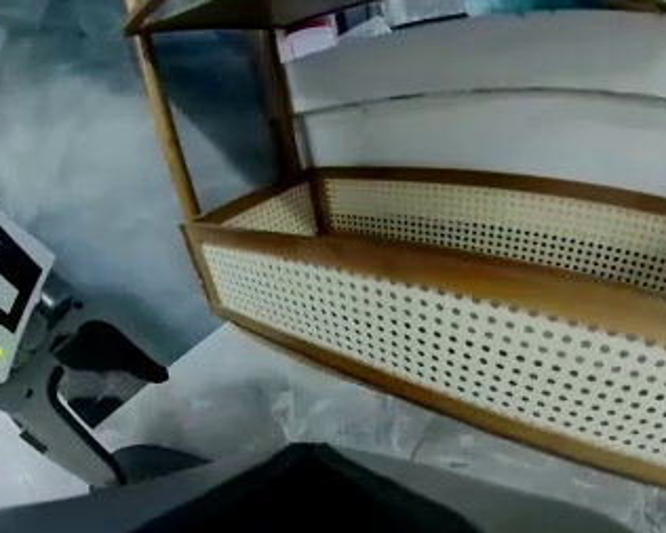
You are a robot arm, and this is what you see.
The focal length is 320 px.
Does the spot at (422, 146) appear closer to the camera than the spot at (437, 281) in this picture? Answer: No.
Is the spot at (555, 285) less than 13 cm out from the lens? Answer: No.
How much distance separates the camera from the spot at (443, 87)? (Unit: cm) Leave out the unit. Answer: 40.1
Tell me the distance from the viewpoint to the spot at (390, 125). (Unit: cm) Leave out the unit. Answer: 48.4
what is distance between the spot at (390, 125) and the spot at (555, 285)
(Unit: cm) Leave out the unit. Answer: 39.4
